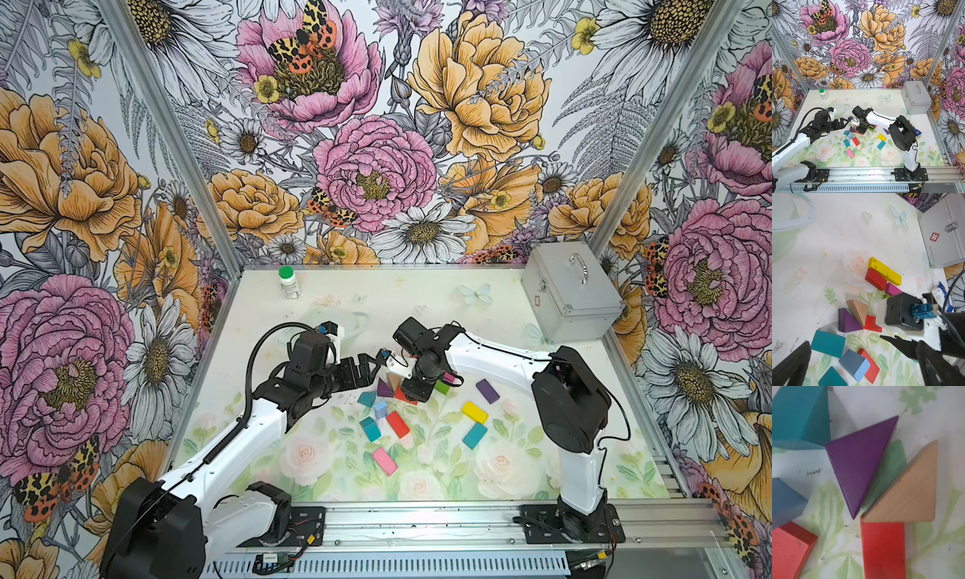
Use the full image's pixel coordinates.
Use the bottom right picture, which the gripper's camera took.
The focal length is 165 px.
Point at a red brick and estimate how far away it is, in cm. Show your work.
Pixel: (883, 559)
Opposite edges: (863, 562), (905, 561)
Apparent span = √((905 − 863)² + (562 − 561)²) = 42 px
Real span ≈ 2.9 cm
Depth = focal length × real span / apparent span = 165 × 2.9 / 42 = 11.4 cm
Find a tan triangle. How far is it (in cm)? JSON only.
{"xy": [907, 493], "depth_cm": 9.2}
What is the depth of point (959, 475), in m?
0.116
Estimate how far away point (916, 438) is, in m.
0.113
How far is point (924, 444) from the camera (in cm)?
11.4
